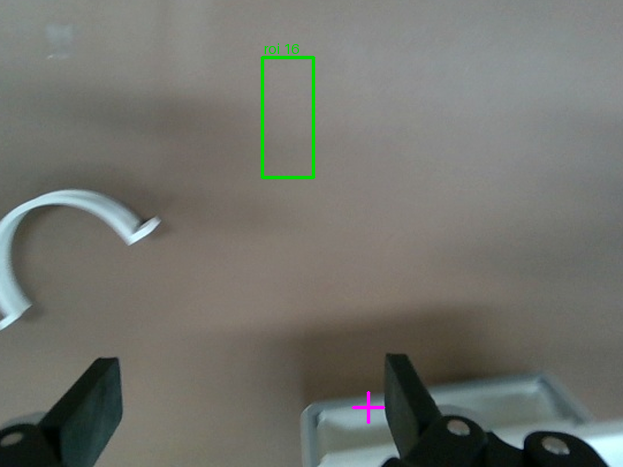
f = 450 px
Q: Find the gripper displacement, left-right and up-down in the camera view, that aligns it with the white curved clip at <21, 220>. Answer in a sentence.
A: The sideways and vertical offset from the gripper's axis to the white curved clip at <21, 220> is 10.1 inches to the left and 0.4 inches up.
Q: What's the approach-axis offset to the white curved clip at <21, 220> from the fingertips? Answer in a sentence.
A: Along where the gripper points, the separation between its tips and the white curved clip at <21, 220> is 11.4 inches.
